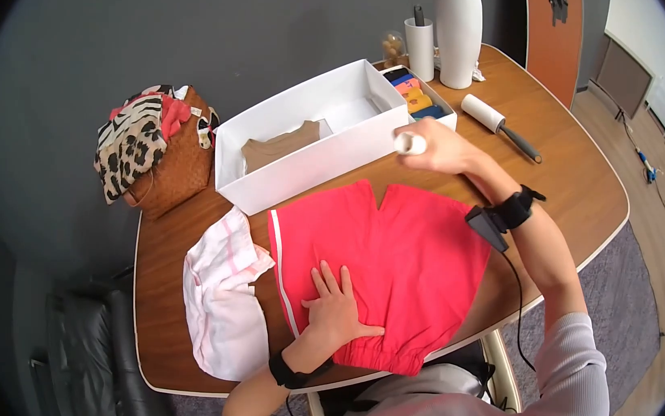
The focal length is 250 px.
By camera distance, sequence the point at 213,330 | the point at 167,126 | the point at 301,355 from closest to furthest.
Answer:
the point at 301,355
the point at 213,330
the point at 167,126

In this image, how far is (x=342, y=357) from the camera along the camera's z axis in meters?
0.325

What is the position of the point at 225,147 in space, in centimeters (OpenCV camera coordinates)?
(-23.9, -13.3, 50.6)

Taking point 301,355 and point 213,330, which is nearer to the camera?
point 301,355

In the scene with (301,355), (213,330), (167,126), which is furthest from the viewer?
(167,126)

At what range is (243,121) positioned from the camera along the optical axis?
1.766 ft

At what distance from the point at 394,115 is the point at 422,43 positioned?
0.257 meters

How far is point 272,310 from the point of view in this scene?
1.317 feet

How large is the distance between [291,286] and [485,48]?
906mm

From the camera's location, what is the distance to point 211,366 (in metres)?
0.359

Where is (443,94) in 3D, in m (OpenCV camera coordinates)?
(0.270, -0.275, 0.516)

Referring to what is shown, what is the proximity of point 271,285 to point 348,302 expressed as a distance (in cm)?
15.8

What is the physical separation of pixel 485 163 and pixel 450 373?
35.9 cm

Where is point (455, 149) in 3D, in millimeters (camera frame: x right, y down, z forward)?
(135, -64, 244)

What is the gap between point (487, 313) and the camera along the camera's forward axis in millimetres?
305

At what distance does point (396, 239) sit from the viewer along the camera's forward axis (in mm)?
396

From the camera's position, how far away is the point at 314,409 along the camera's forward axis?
0.461 meters

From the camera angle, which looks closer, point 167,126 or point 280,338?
point 280,338

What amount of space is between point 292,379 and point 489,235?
0.311 meters

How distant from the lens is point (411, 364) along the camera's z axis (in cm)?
29.1

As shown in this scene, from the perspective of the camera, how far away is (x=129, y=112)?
0.408 metres

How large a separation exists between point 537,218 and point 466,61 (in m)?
0.443
